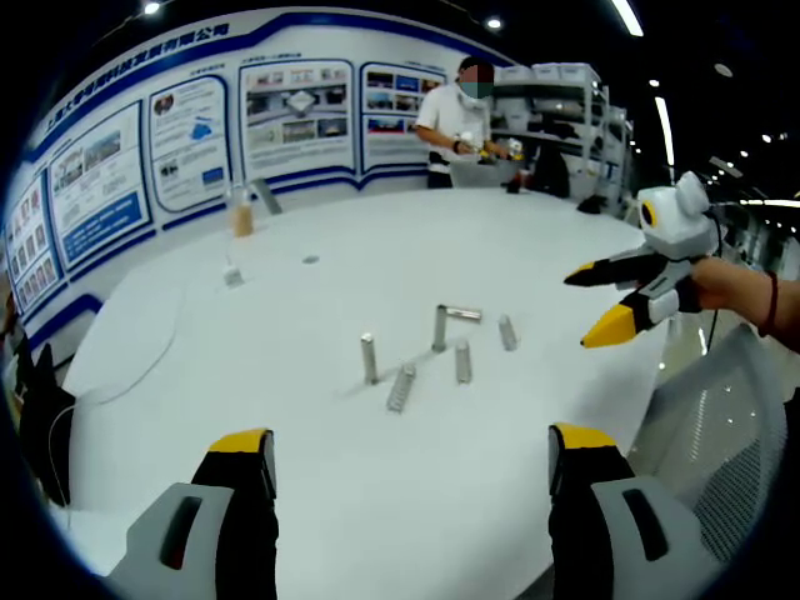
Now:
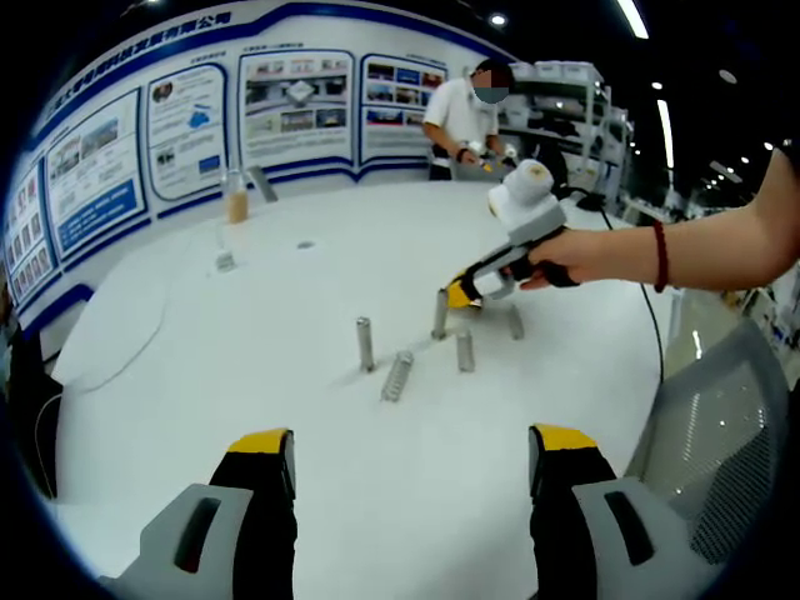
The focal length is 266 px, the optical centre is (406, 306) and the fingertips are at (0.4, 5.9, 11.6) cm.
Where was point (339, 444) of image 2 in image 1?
[345, 452]
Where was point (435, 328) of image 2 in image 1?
[435, 341]
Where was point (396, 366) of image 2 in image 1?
[400, 379]
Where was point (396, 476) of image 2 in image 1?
[400, 481]
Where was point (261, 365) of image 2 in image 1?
[270, 379]
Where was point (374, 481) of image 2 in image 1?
[379, 486]
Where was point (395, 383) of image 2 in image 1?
[399, 395]
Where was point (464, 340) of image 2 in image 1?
[462, 352]
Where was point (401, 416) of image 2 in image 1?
[406, 426]
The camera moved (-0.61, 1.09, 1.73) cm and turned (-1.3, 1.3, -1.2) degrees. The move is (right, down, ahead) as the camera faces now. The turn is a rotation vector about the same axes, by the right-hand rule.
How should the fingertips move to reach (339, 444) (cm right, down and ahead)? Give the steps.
Same point in image 1: (345, 452)
Lens distortion: too large to triangulate
Depth ≈ 18.2 cm
Right of the camera ≈ -5.2 cm
Down from the camera ≈ 10.7 cm
Offset = (right, down, depth) - fingertips = (-5.2, 10.7, 18.2) - (0.4, 5.9, 11.6) = (-5.6, 4.8, 6.6) cm
Would closing now pinch that exact spot? no
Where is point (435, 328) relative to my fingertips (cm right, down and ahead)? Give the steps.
Same point in image 1: (435, 341)
Lens distortion: small
With the camera's turn undone = (435, 341) rotated by (1.3, -1.3, 1.2) degrees = (428, 335)
Shift in x = 428 - 435 = -7 px, too small to triangulate
Depth ≈ 28.4 cm
Right of the camera = (x - centre x) * depth / focal length = (435 - 406) * 28.4 / 266 = 3.1 cm
Down from the camera = (y - centre y) * depth / focal length = (328 - 306) * 28.4 / 266 = 2.3 cm
Offset = (right, down, depth) - fingertips = (3.1, 2.3, 28.4) - (0.4, 5.9, 11.6) = (2.7, -3.6, 16.8) cm
Would closing now pinch that exact spot? no
